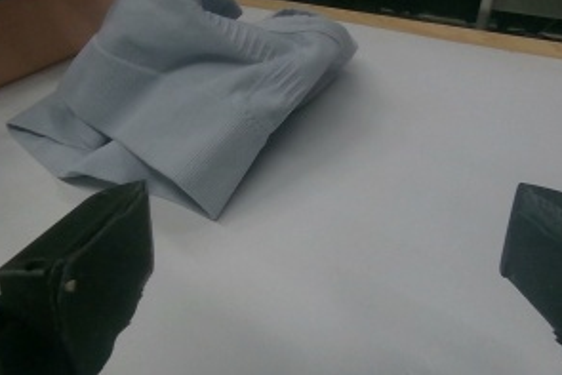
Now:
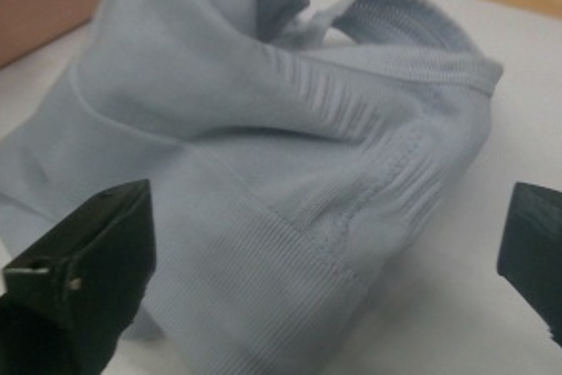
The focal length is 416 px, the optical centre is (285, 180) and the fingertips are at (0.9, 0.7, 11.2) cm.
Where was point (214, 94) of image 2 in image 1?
[176, 31]
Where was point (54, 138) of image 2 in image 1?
[78, 81]
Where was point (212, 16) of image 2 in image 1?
out of view
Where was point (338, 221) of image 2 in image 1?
[244, 93]
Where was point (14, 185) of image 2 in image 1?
[45, 125]
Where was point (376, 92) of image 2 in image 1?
[266, 35]
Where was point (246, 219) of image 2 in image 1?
[194, 96]
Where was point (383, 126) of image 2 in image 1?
[272, 53]
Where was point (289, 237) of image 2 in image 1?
[217, 99]
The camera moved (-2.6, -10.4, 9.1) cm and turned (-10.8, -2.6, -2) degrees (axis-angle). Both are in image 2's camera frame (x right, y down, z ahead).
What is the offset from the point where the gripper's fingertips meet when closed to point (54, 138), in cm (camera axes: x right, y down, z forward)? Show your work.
In image 1: (78, 81)
Lens distortion: small
Without the rotation = (78, 81) rotated by (10.8, 2.6, 2) degrees = (93, -11)
Parallax in y = -11 − 138 = -149 px
Pixels from centre = -11 − 180 = -191 px
Depth = (focal length × move down − pixels from centre × move ahead) / parallax = (416 × (-10.4) − (-191) × 9.1) / (-149) = (-4326.4 − (-1738.1)) / (-149) = -2588.3 / (-149) = 17.4 cm
Right of the camera = (x − centre x) × depth / focal length = (54 − 285) × 17.4 / 416 = -9.7 cm
Down from the camera = (y − centre y) × depth / focal length = (138 − 180) × 17.4 / 416 = -1.8 cm
Offset = (right, down, depth) − fingertips = (-9.7, -1.8, 17.4) − (0.9, 0.7, 11.2) = (-10.6, -2.5, 6.2) cm
Between the fingers? no
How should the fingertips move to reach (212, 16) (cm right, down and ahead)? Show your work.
In image 1: out of view, so can't triangulate
Depth ≈ 12.1 cm
Right of the camera = (x − centre x) × depth / focal length = (212 − 285) × 12.1 / 416 = -2.1 cm
Down from the camera = (y − centre y) × depth / focal length = (16 − 180) × 12.1 / 416 = -4.8 cm
Offset = (right, down, depth) − fingertips = (-2.1, -4.8, 12.1) − (0.9, 0.7, 11.2) = (-3.0, -5.5, 0.9) cm
Between the fingers? no
